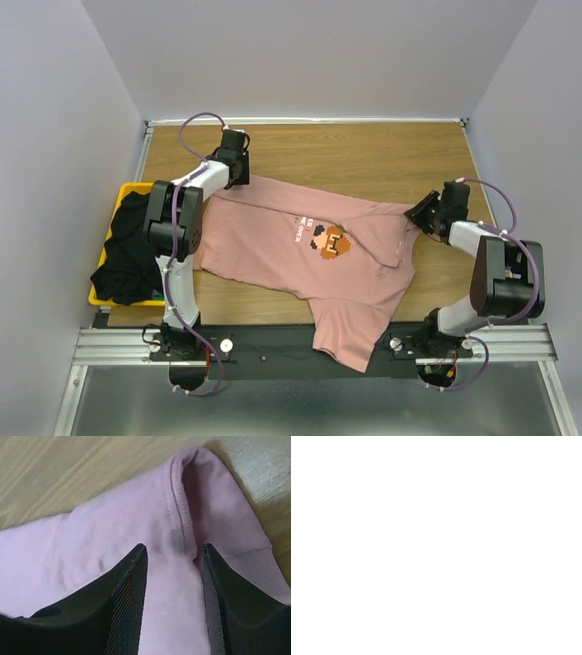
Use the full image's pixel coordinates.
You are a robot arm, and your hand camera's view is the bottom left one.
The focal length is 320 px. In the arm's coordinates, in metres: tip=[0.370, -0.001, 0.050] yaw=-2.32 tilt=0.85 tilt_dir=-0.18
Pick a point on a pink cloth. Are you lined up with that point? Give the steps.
Pink cloth: pixel (184, 499)
Going straight down, the gripper lands at: (187, 544)
Error right in the picture ~ 0.000 m
Error up in the picture ~ 0.022 m
Picture right, in the arm's axes = (cos(yaw), sin(yaw)) = (cos(-2.32), sin(-2.32)) = (-0.681, -0.732)
Picture up, in the arm's axes = (-sin(yaw), cos(yaw)) = (0.732, -0.681)
Move = error right * picture right + error up * picture up = 0.000 * (-0.681, -0.732) + 0.022 * (0.732, -0.681) = (0.016, -0.015) m
New position = tip + move = (0.370, -0.001) + (0.016, -0.015) = (0.386, -0.016) m
Length of the move = sqrt(0.016**2 + (-0.015)**2) = 0.022 m
Lined up (within 0.02 m)? 0.022 >= 0.02, so no
